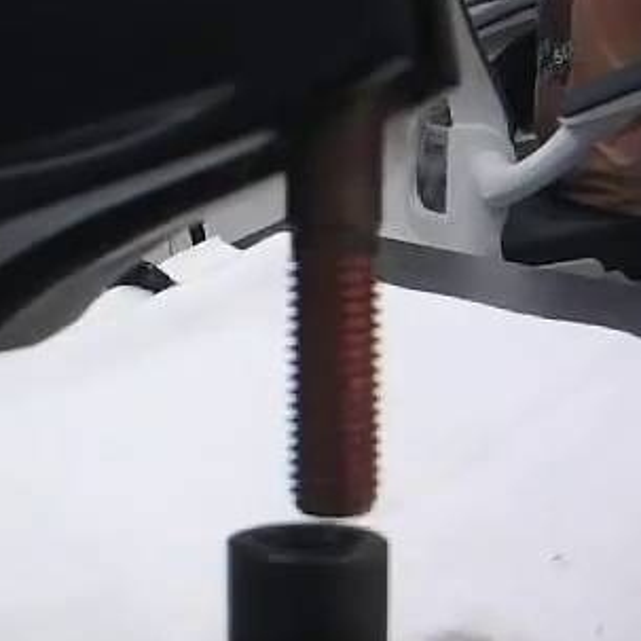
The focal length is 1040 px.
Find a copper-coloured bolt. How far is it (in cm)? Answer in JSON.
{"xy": [337, 161], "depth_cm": 9.8}
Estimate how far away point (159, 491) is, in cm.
53.9
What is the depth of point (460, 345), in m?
0.614
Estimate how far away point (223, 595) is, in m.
0.453
